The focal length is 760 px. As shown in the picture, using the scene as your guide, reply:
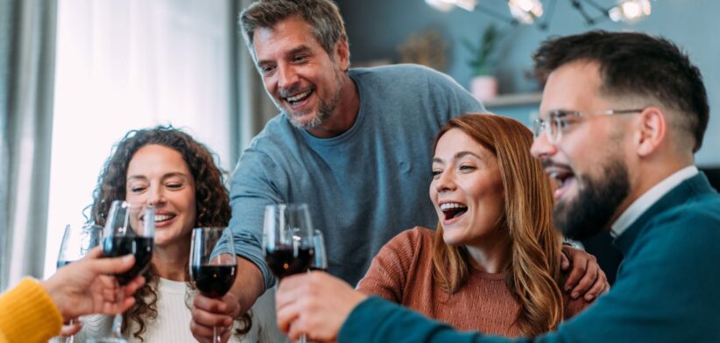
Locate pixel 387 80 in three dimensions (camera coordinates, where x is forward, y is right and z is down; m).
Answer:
(2.71, 0.10, -0.33)

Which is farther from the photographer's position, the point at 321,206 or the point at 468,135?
the point at 321,206

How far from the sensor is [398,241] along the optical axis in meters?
2.08

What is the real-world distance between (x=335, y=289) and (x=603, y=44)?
2.14 ft

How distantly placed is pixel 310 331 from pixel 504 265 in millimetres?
935

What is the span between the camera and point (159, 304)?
2207 millimetres

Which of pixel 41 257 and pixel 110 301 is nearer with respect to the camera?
pixel 110 301

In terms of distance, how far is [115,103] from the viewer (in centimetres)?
364

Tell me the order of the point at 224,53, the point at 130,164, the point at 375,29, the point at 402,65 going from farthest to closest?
the point at 375,29, the point at 224,53, the point at 402,65, the point at 130,164

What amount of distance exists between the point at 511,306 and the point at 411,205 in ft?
2.34

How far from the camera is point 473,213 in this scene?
196 centimetres

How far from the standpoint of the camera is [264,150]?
254cm

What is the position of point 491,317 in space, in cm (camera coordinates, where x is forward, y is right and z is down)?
(191, 33, 37)

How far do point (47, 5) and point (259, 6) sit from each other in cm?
114

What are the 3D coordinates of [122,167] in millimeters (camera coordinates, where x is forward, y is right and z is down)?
(2375, -746, -12)

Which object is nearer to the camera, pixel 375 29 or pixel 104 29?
pixel 104 29

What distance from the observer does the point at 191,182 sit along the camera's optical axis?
7.88 feet

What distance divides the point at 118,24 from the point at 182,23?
0.63m

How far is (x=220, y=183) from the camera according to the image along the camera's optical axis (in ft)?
8.34

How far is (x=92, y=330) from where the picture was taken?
2.05 m

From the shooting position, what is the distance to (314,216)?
254 centimetres

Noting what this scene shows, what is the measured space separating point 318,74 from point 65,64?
150cm

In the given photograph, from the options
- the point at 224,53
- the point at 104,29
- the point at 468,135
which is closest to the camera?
the point at 468,135
